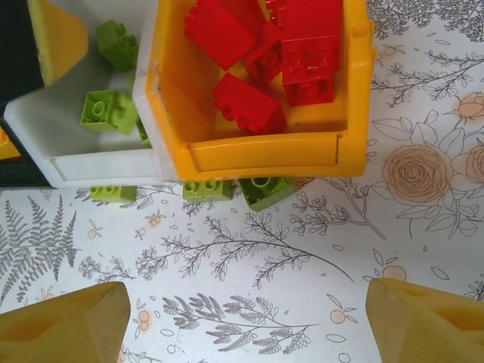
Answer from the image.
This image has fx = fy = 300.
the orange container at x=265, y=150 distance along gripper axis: 0.100 metres
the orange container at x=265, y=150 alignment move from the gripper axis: right 0.012 metres, up 0.013 metres
